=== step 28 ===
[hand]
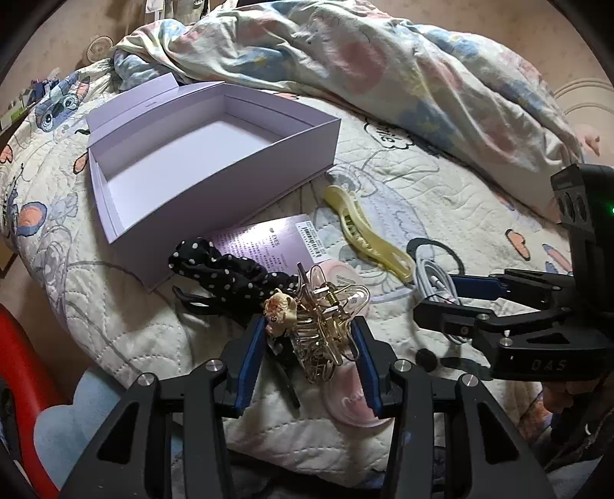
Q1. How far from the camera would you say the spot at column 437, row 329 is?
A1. Maybe 127 mm.

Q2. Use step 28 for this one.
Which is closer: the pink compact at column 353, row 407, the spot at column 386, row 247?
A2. The pink compact at column 353, row 407 is closer.

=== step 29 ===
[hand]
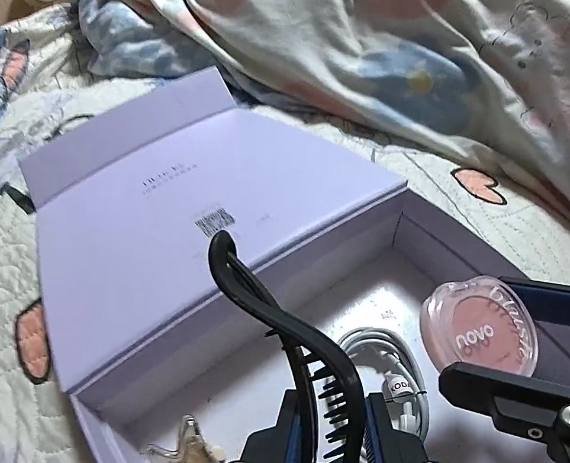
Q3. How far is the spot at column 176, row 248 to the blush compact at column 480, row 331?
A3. I get 154 mm.

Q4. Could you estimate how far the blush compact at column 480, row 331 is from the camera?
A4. About 122 mm from the camera.

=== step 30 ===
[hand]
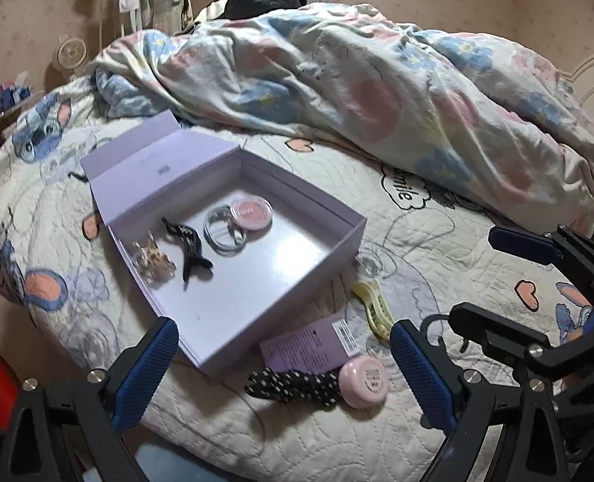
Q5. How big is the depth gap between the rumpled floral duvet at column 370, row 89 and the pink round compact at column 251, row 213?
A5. The rumpled floral duvet at column 370, row 89 sits 78 mm further back.

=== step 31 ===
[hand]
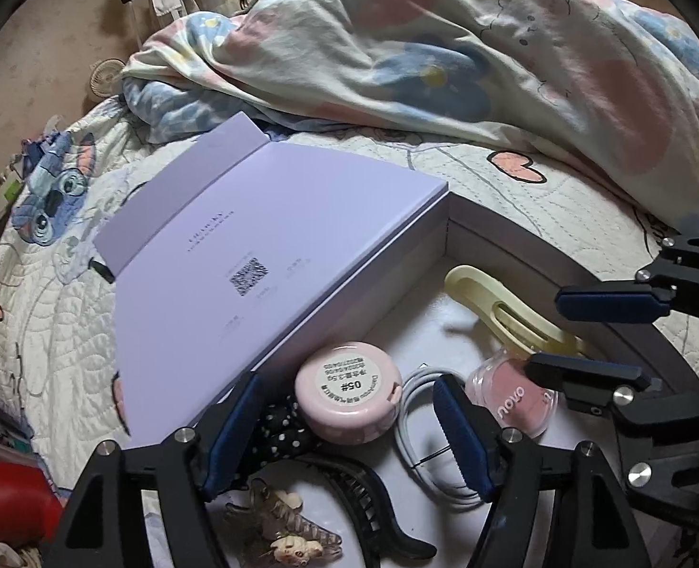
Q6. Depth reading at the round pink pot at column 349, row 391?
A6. It's about 120 mm away.

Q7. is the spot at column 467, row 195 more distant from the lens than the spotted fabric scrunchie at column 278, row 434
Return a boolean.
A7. true

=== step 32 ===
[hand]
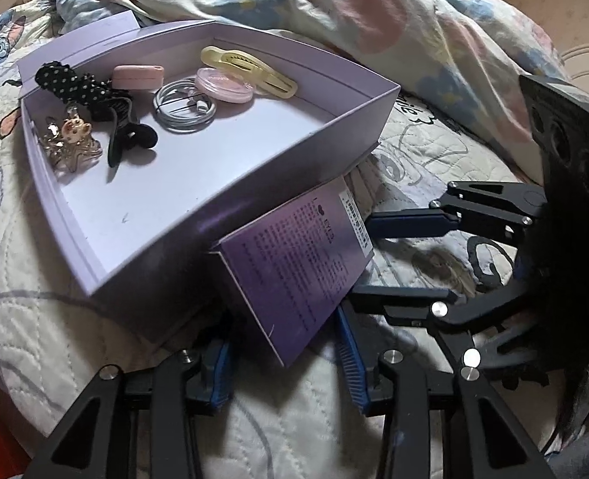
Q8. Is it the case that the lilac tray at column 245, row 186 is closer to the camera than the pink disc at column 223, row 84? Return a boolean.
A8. true

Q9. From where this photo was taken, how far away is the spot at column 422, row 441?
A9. 44 mm or so.

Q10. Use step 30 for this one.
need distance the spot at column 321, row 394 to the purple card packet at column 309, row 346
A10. About 49 mm, straight-line.

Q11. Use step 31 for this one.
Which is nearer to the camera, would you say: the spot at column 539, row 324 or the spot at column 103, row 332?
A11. Should be the spot at column 539, row 324.

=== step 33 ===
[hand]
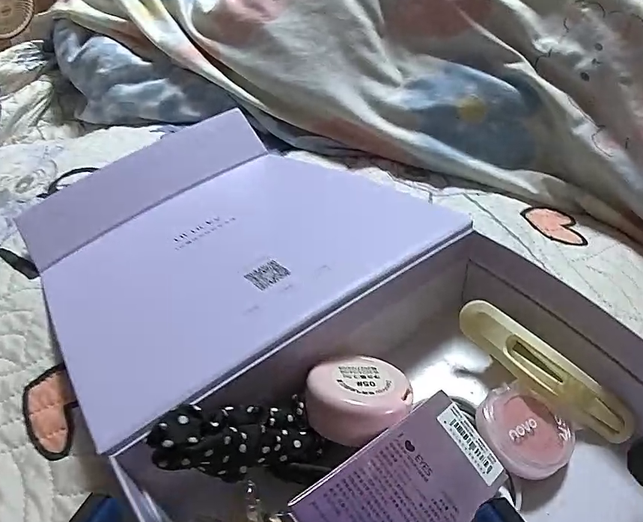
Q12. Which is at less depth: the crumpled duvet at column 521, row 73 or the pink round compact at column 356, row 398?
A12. I'd say the pink round compact.

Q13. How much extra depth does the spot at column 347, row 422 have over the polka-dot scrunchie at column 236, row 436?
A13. The gap is 26 mm.

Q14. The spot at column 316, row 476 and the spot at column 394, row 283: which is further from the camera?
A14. My answer is the spot at column 394, row 283.

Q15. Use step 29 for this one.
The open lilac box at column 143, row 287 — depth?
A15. Close to 173 mm.

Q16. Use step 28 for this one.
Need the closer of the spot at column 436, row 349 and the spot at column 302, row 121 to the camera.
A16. The spot at column 436, row 349 is nearer the lens.

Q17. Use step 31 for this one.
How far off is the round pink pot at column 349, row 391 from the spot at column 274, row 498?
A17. Roughly 70 mm in a straight line.

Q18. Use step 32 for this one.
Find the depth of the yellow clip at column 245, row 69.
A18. Looks like 209 mm.

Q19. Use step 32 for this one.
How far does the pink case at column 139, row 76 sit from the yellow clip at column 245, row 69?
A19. That's roughly 98 mm.

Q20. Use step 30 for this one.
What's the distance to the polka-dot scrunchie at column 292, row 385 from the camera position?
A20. The polka-dot scrunchie at column 292, row 385 sits about 191 mm away.

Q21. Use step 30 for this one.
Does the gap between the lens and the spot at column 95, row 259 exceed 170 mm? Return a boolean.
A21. true

